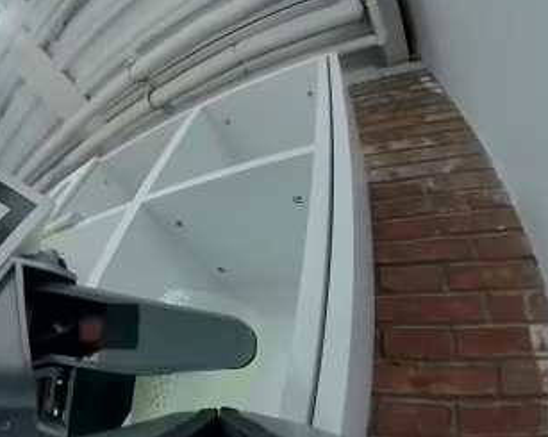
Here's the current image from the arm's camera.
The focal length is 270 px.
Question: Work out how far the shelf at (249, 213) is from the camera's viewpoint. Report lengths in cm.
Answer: 34.7 cm

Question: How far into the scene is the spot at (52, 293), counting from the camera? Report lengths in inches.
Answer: 3.2 in

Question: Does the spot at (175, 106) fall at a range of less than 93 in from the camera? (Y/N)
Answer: Y

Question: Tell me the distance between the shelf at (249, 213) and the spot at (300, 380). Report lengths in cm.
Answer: 24.1 cm

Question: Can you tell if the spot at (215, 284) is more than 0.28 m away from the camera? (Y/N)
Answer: Y

